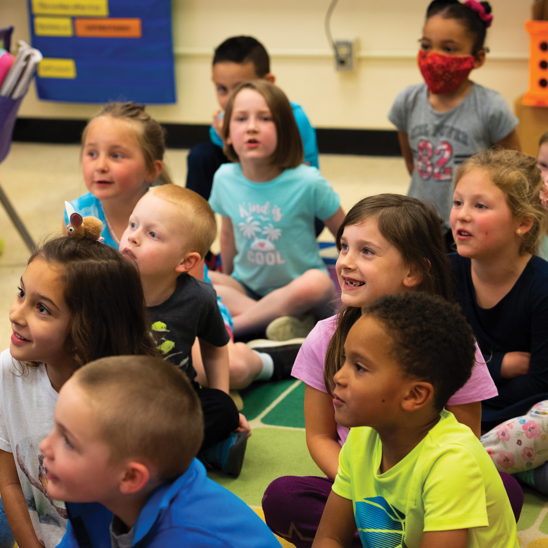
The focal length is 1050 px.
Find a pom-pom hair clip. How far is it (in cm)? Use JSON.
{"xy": [83, 226], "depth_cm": 179.6}
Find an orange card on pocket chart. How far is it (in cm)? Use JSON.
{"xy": [108, 27], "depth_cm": 412.6}
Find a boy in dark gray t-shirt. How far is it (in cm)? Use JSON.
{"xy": [188, 309], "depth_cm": 207.2}
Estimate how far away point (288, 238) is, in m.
2.565
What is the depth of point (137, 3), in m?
4.038
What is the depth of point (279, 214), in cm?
254.4
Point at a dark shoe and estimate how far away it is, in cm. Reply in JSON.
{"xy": [279, 354], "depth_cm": 243.3}
